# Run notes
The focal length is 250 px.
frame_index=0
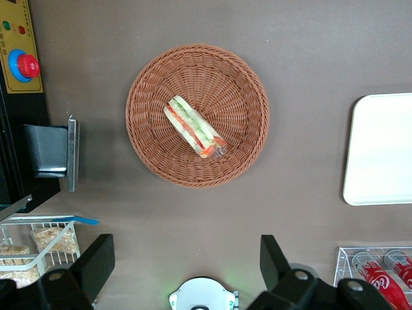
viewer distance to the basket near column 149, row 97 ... 0.537 m.
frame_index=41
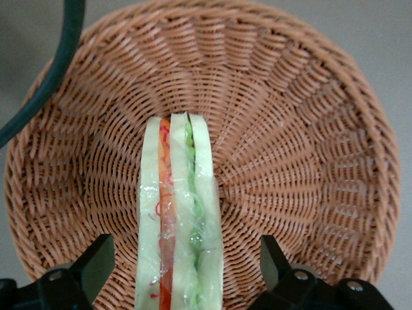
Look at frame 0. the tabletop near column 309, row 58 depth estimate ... 0.521 m.
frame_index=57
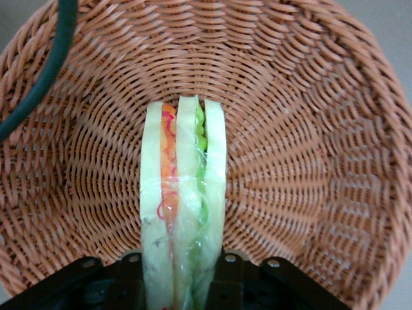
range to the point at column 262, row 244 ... 0.138 m.
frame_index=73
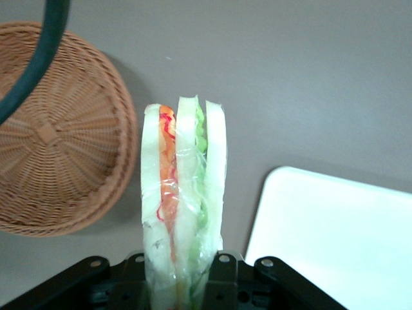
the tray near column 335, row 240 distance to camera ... 0.409 m.
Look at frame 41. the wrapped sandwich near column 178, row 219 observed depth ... 0.148 m.
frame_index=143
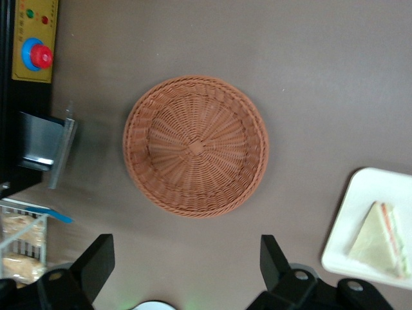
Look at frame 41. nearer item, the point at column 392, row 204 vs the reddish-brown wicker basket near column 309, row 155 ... The point at column 392, row 204.
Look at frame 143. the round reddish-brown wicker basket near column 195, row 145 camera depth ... 0.538 m.
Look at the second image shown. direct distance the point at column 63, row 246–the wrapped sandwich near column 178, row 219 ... 0.131 m.
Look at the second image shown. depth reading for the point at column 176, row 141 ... 0.180 m.
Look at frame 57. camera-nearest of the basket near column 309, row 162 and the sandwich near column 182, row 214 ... The sandwich.
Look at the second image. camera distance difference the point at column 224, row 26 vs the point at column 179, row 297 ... 0.048 m.
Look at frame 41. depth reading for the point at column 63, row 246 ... 0.214 m.
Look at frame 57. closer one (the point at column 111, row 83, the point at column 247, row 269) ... The point at column 247, row 269.
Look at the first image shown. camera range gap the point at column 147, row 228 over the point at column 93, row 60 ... 0.128 m.
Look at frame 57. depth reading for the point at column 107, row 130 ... 0.199 m.
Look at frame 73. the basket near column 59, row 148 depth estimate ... 0.377 m.
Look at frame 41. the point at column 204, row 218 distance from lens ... 0.152 m.
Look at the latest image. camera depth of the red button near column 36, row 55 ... 0.446 m.
